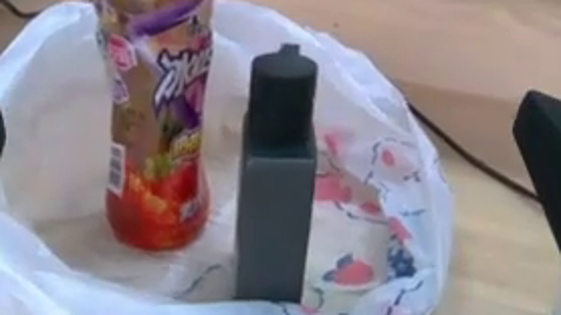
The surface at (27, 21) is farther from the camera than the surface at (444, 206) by 33 centimeters.
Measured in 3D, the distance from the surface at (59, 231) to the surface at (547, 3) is 45 centimeters.
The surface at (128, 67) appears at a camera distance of 35 centimeters.
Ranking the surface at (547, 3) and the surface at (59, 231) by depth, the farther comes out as the surface at (547, 3).
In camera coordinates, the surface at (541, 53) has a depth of 62 centimeters.
